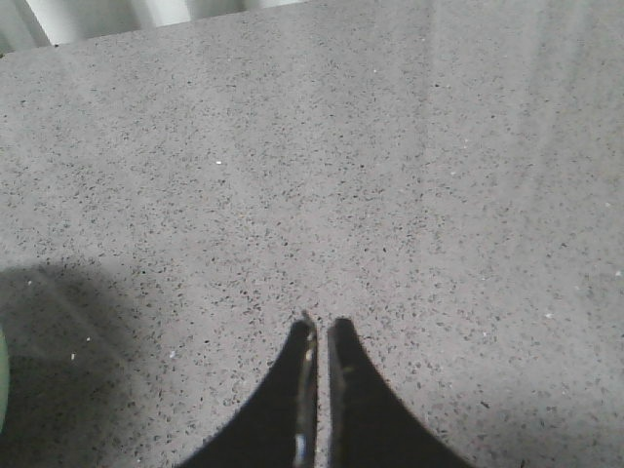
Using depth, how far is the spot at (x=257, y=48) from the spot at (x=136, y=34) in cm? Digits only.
15.2
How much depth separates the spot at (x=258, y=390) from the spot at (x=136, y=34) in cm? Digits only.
44.9
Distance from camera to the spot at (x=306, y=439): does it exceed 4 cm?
yes
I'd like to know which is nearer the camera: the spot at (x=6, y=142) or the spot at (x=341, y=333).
spot at (x=341, y=333)
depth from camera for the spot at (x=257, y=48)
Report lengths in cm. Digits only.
48.1
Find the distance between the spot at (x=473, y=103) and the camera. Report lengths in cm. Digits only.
37.9
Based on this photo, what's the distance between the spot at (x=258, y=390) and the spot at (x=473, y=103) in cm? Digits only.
34.8
